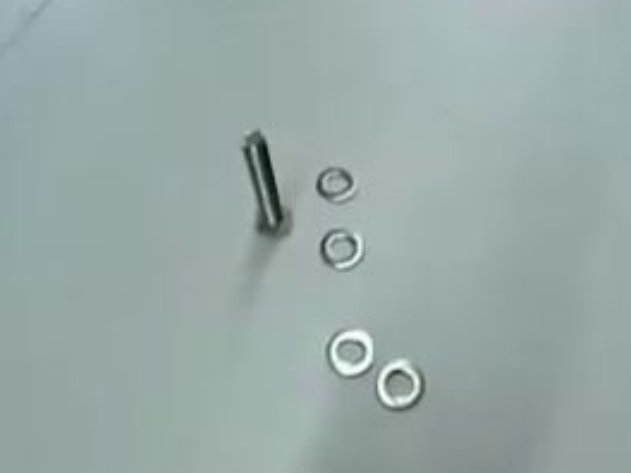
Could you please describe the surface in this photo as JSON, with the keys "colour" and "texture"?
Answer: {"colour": "pale grey", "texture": "smooth"}
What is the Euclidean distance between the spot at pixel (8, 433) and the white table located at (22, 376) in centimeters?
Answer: Roughly 2.9 cm.
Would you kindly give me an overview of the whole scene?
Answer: A bolt-like piece stands upright on its wider end, with four small rings that look like washers to its right. Two of the rings are thinner and lie nearer the top, while the two flatter ones lie close together below them. The rest of the surface is mostly bare.
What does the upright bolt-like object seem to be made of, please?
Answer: Shiny, silvery metal
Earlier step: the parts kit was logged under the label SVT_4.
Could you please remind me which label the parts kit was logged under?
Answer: The parts kit was logged under the label SVT_4.
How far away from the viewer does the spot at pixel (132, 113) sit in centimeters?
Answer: Roughly 28.1 cm.
